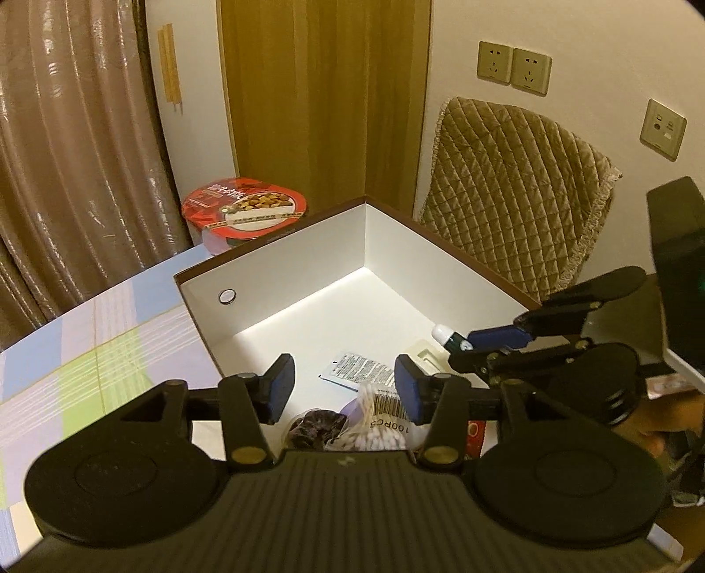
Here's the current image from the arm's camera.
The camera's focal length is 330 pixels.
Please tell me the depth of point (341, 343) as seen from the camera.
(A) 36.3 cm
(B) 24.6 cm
(A)
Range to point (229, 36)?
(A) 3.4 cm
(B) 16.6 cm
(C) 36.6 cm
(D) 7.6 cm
(C)
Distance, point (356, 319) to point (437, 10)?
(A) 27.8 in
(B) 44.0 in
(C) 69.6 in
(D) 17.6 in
(A)
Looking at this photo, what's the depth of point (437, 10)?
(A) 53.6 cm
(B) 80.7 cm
(A)
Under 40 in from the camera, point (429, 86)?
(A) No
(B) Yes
(B)
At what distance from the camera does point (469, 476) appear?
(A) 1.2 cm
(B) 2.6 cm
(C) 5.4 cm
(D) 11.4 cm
(C)
